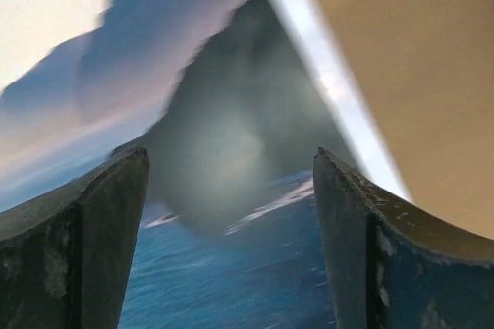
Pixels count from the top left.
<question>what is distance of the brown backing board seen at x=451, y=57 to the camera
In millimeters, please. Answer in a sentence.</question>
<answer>The z-distance from the camera to the brown backing board seen at x=451, y=57 is 230 millimeters.</answer>
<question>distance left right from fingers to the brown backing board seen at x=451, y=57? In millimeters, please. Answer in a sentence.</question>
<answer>Centering the tool tip on the brown backing board seen at x=451, y=57 calls for a sideways translation of 117 millimeters right.</answer>
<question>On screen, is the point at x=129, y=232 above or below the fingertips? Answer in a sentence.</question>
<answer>The point at x=129, y=232 appears below the fingertips in the picture.</answer>
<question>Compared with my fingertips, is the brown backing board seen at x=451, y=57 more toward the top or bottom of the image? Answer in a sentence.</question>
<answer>The brown backing board seen at x=451, y=57 is nearer the top of the image than the fingertips.</answer>
